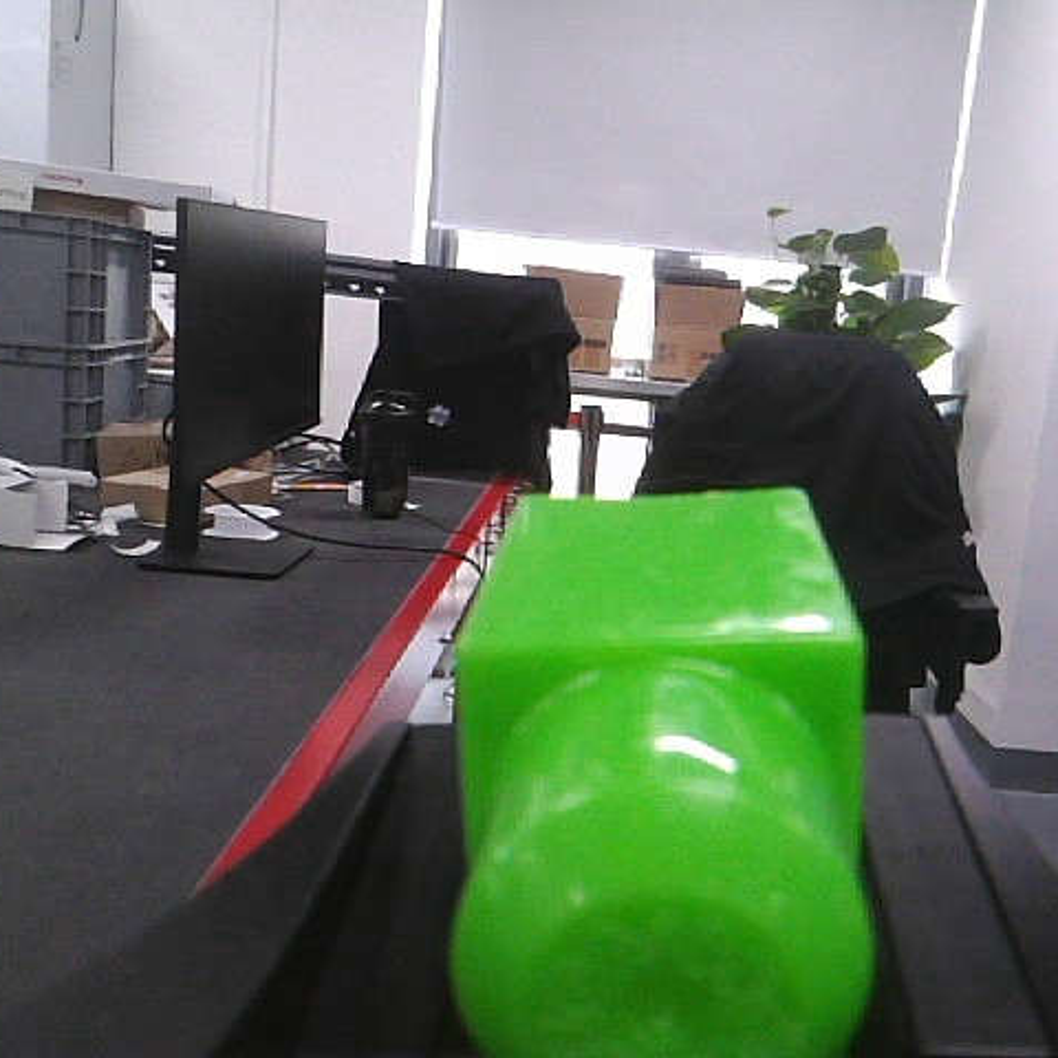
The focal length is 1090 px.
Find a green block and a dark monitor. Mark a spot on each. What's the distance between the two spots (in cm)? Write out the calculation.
Green block: pixel (660, 649), depth ≈ 8.6 cm
Dark monitor: pixel (247, 331), depth ≈ 131.9 cm
Offset across the image ≈ 51.1 cm
Depth offset = 131.9 - 8.6 = 123.3 cm
Total distance = sqrt(offset across the image^2 + depth offset^2) = sqrt(51.1^2 + 123.3^2) = 133.5 cm
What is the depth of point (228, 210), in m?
1.234
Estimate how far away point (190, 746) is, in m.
0.874
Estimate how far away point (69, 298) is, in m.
1.720
